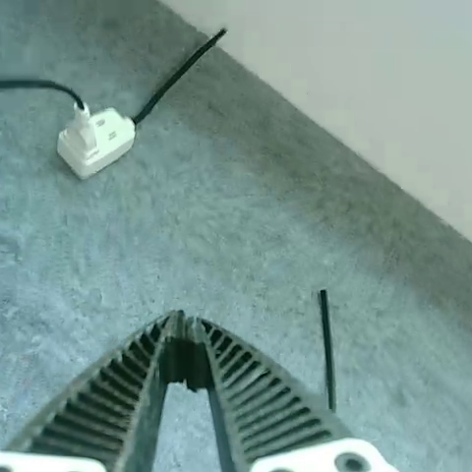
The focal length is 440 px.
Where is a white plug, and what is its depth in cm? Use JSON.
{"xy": [97, 138], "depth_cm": 29.4}
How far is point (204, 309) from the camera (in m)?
0.31
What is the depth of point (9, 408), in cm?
24.4
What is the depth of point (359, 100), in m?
0.40
